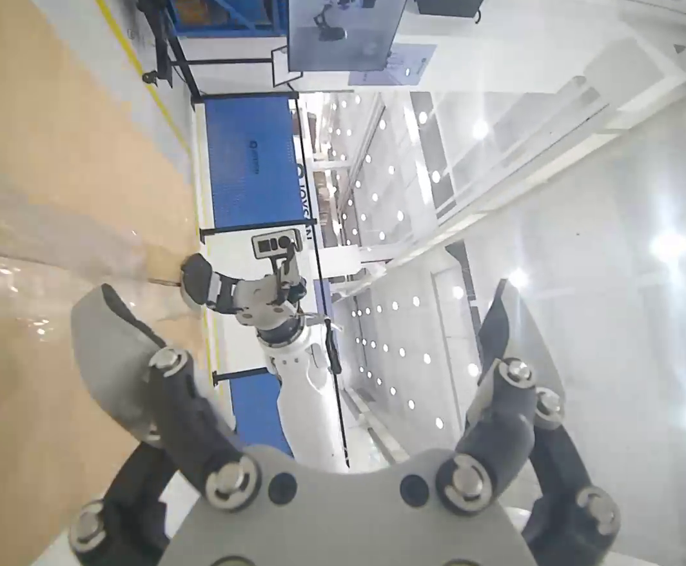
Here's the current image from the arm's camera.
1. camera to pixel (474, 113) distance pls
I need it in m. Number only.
4.629
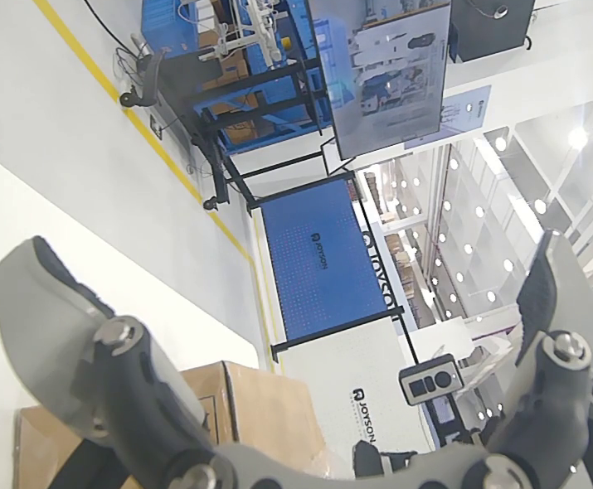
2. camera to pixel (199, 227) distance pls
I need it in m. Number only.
2.684
